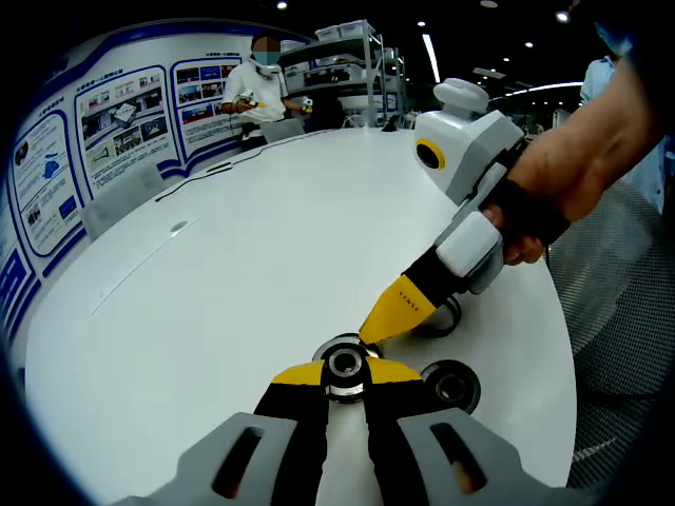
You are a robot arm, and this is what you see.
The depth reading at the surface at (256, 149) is 42.6in.
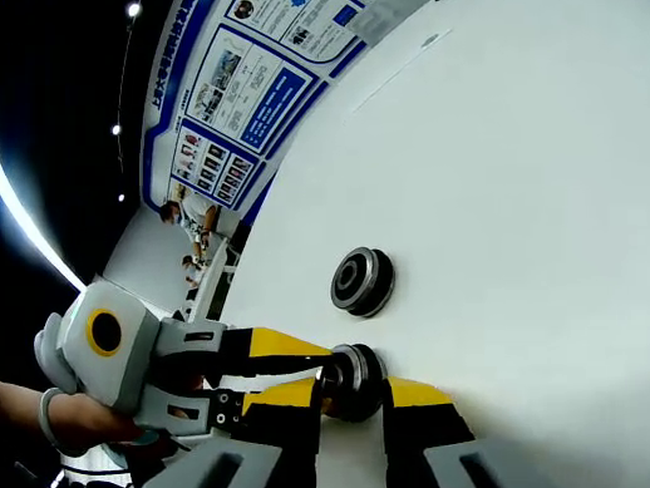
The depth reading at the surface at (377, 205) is 8.6in.
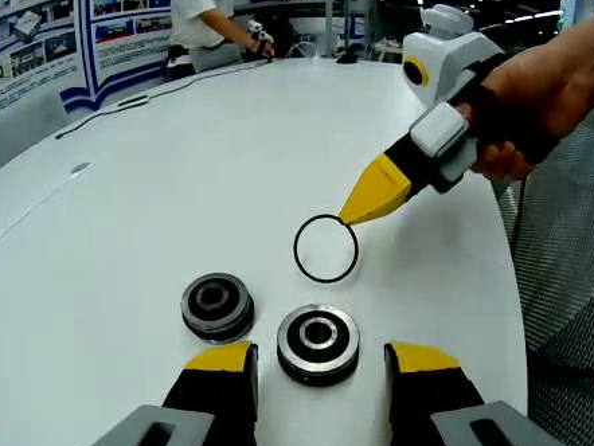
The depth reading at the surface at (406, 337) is 5.9in.
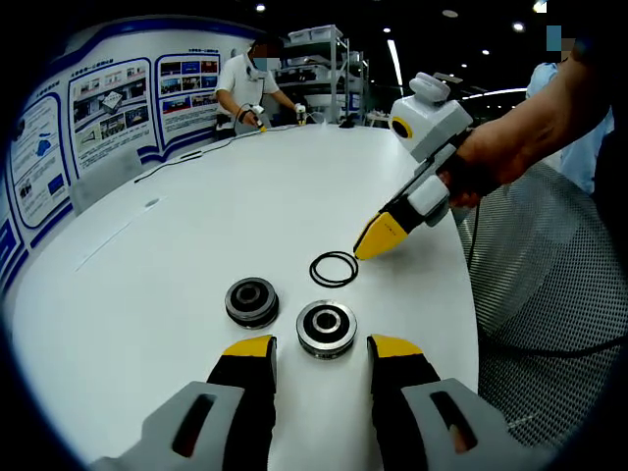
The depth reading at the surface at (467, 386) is 3.8in.
